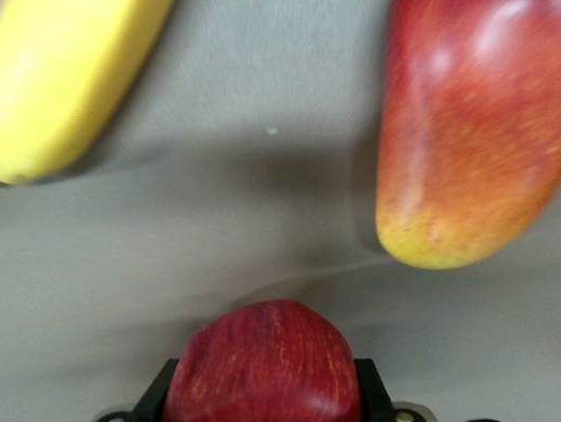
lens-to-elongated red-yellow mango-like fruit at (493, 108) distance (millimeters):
108
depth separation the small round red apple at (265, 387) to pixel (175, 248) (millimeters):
63
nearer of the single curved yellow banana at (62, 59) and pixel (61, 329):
single curved yellow banana at (62, 59)
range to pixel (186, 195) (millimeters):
170
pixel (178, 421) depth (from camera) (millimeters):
113
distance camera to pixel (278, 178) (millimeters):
168
